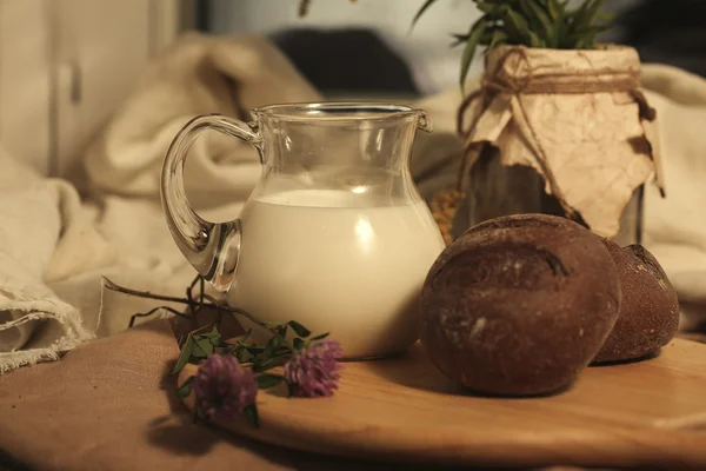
Please give distance of the pitcher handle at <181, 216> from the dark rye bread loaf at <520, 304>. -> 0.221 meters
What's the depth to the white milk at <337, 265>? -> 0.738 meters
What's the distance from my viewpoint to the glass pitcher? -> 0.742 meters
Find which of the dark rye bread loaf at <520, 304> and the pitcher handle lies farther from the camera. -> the pitcher handle
Distance from camera to the plant stem at <186, 302>: does it exceed 2 meters? -> no
How far off is the surface at <313, 177> from whoever took this picture? -> 0.780 meters
